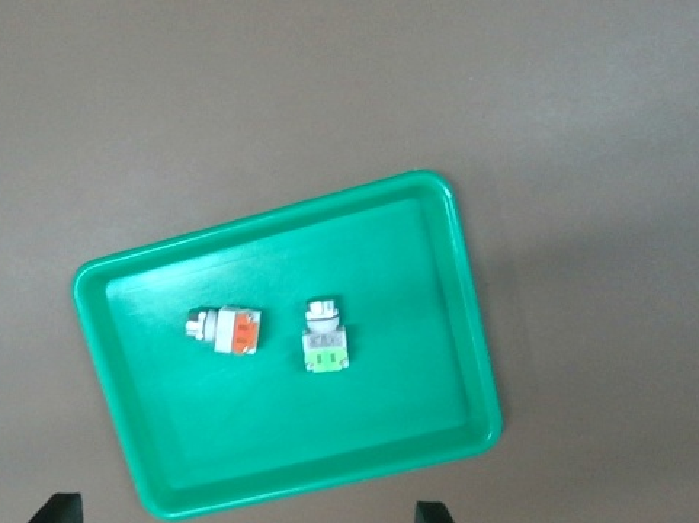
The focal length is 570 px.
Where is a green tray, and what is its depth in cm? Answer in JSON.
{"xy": [220, 430], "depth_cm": 53.3}
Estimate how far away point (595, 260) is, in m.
0.486
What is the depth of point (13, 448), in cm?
54.7
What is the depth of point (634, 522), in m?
0.525
